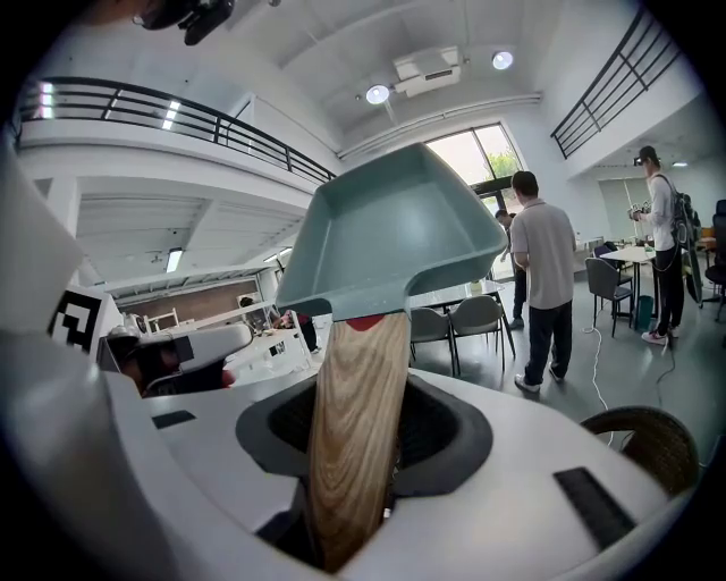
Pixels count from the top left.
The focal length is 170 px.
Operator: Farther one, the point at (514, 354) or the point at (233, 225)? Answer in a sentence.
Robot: Between the point at (514, 354) and the point at (233, 225), the one lying at greater depth is the point at (233, 225).
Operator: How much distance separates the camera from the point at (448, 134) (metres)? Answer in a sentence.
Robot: The range from the camera to the point at (448, 134) is 3.49 m.
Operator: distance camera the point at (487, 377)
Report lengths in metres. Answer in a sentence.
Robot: The camera sees the point at (487, 377) at a depth of 1.27 m.
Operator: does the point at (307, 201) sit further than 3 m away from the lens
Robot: No
